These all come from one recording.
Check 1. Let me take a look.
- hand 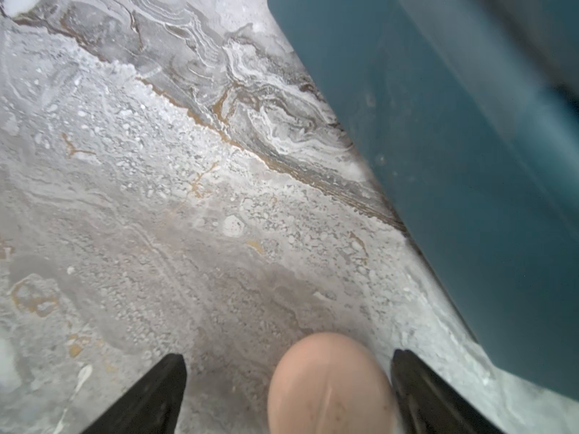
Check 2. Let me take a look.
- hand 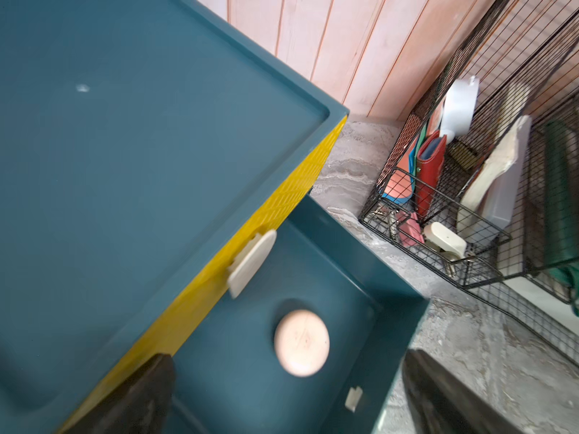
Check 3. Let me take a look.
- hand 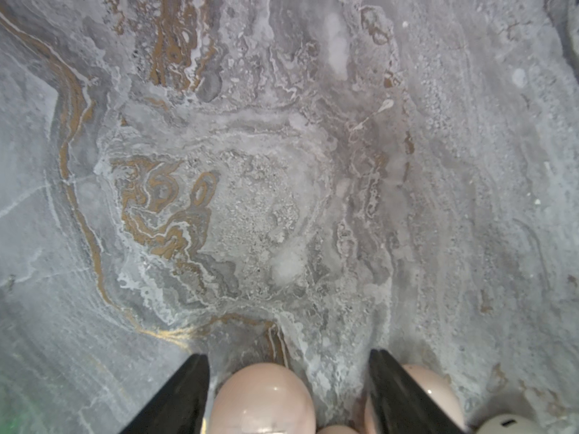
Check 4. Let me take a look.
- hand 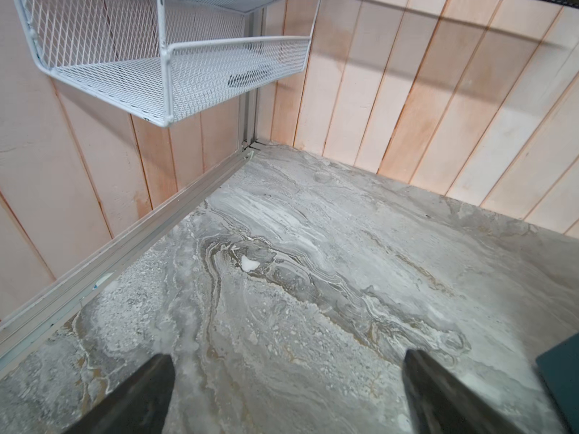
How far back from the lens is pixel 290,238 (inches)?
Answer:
11.7 inches or so.
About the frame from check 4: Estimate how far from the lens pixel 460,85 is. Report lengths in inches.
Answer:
Roughly 15.6 inches from the viewpoint.
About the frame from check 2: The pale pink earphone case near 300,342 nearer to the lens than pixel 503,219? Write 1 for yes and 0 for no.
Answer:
1
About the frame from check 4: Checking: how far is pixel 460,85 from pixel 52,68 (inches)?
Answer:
My estimate is 20.1 inches.
